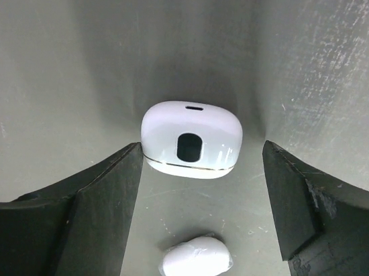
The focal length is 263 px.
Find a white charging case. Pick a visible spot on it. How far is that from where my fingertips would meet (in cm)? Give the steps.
Where the fingertips would meet: pixel (201, 149), depth ≈ 14.9 cm
White charging case: pixel (192, 139), depth ≈ 12.8 cm
Forward = object depth − fingertip depth = 12.8 − 14.9 = -2.1 cm
Right of the fingertips ≈ -0.5 cm
Down from the fingertips ≈ -0.7 cm
Distance = √(forward² + right² + down²) = √((-2.1)² + (-0.5)² + (-0.7)²) = 2.3 cm
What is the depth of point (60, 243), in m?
0.067
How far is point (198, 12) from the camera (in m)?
0.113
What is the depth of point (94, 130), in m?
0.162
